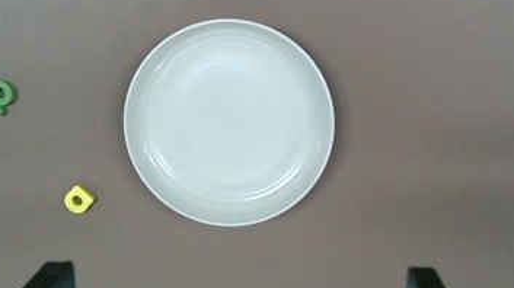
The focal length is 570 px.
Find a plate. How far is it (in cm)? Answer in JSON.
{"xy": [229, 111], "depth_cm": 54.8}
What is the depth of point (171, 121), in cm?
55.0
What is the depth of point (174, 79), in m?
0.54
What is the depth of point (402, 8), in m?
0.54
